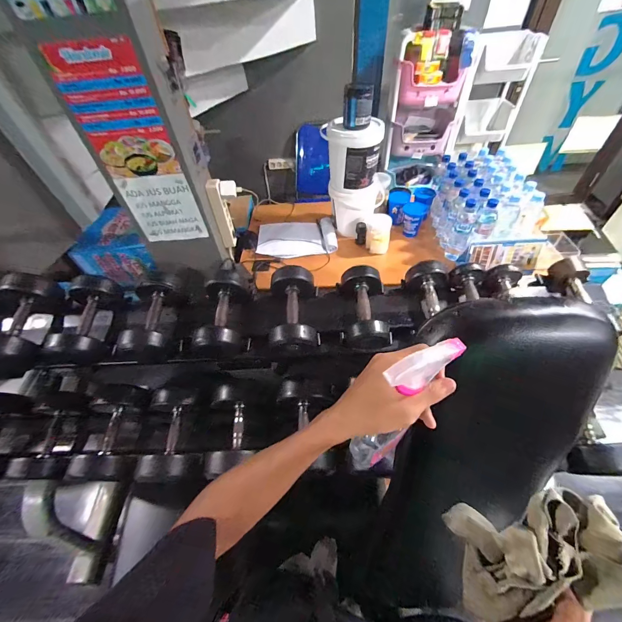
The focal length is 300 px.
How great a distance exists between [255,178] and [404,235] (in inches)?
57.20

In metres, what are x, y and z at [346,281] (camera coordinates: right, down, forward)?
(0.112, -0.093, 0.967)

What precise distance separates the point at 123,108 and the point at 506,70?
240.5cm

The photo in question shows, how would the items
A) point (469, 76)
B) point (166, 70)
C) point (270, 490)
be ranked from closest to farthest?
point (270, 490), point (166, 70), point (469, 76)

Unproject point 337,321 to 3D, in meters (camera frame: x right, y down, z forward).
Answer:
(0.087, 0.033, 0.998)

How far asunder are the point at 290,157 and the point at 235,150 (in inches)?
17.40

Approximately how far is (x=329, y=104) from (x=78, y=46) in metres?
1.842

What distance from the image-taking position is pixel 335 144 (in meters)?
1.073

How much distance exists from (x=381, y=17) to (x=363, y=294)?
2.064 m

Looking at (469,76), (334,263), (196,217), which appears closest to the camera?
(196,217)

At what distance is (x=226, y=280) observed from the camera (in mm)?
947

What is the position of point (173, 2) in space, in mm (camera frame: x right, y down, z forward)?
(-466, -1043, 1026)

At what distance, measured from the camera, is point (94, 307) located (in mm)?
995

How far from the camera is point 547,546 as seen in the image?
0.280 metres

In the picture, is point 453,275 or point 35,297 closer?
point 453,275

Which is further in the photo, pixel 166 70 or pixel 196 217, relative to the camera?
pixel 196 217

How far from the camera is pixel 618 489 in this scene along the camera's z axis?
1401 mm

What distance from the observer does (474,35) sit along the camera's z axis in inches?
65.02

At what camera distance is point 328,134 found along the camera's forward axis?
1.084 metres

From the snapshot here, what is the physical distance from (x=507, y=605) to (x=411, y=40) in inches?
88.56

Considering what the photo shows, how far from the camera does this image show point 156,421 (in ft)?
3.714

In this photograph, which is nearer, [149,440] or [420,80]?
[149,440]

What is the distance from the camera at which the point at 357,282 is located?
949 millimetres
